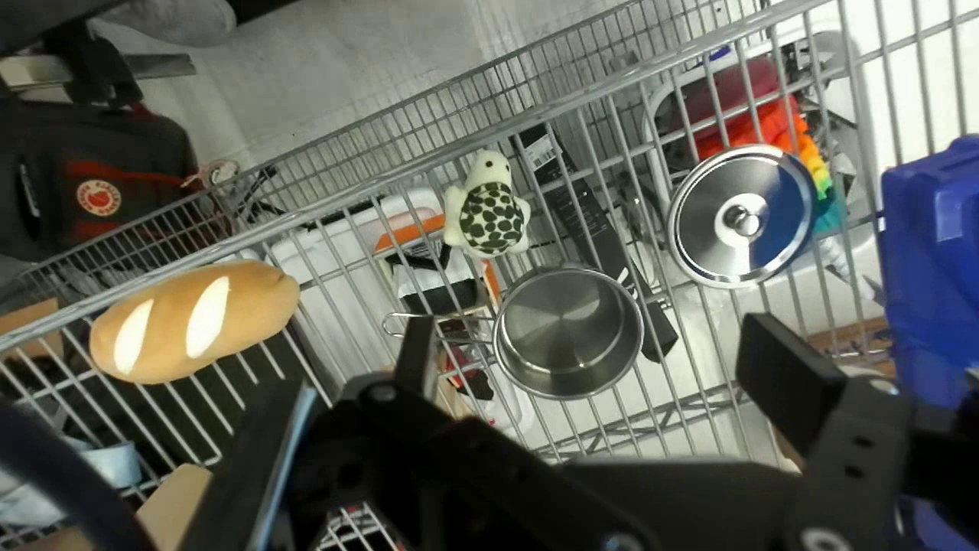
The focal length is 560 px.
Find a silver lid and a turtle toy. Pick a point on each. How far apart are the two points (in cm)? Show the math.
Silver lid: at (739, 228), depth ≈ 38.7 cm
Turtle toy: at (487, 215), depth ≈ 33.7 cm
Offset in the image plane ≈ 17.3 cm
Depth offset = 38.7 - 33.7 = 5.0 cm
Total distance = sqrt(offset in the image plane^2 + depth offset^2) = sqrt(17.3^2 + 5.0^2) = 18.0 cm
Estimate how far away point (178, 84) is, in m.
1.02
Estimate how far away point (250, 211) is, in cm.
107.7
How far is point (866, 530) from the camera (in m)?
0.07
